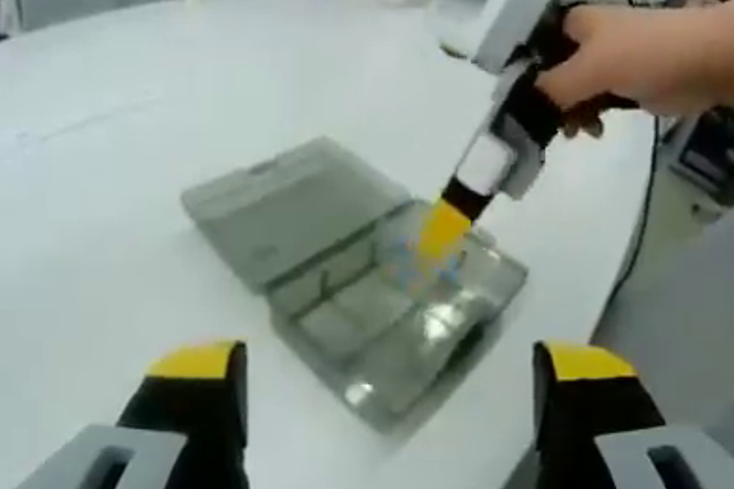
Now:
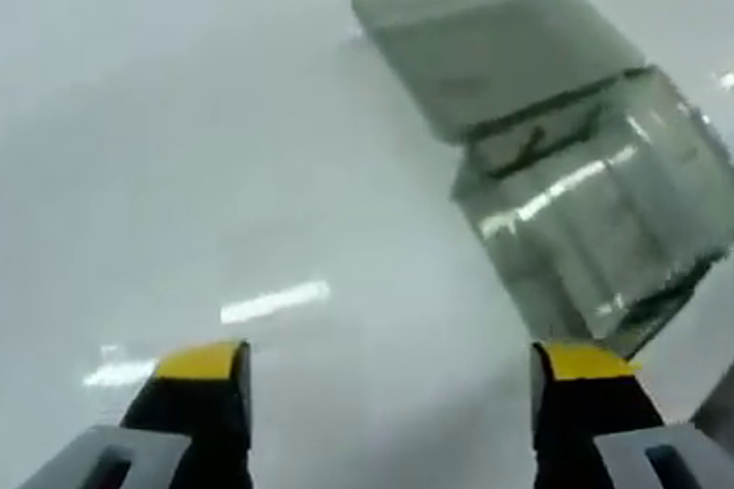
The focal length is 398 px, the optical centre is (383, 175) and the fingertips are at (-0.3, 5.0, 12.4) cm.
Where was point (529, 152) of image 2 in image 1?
[326, 288]
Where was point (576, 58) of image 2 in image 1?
[353, 209]
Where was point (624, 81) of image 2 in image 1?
[389, 217]
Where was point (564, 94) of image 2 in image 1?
[339, 241]
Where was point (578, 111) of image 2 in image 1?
[361, 247]
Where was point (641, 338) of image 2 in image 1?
[433, 408]
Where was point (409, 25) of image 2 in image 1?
[226, 213]
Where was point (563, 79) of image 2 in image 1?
[342, 229]
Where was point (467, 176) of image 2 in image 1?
[278, 315]
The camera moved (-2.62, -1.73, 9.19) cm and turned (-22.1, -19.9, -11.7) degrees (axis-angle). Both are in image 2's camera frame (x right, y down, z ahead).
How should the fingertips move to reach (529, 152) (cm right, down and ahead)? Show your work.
Same point in image 1: (326, 288)
Lens distortion: too large to triangulate
Depth ~ 20.5 cm
Right of the camera ~ 7.9 cm
Down from the camera ~ -1.3 cm
From the fingertips = (right, down, depth) - fingertips = (7.9, -1.3, 20.5) - (-0.3, 5.0, 12.4) = (8.2, -6.3, 8.1) cm
Between the fingers? no
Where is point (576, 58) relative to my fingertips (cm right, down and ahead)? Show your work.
Same point in image 1: (353, 209)
Lens distortion: too large to triangulate
Depth ~ 22.6 cm
Right of the camera ~ 12.3 cm
Down from the camera ~ -7.5 cm
From the fingertips = (right, down, depth) - fingertips = (12.3, -7.5, 22.6) - (-0.3, 5.0, 12.4) = (12.6, -12.5, 10.2) cm
Between the fingers? no
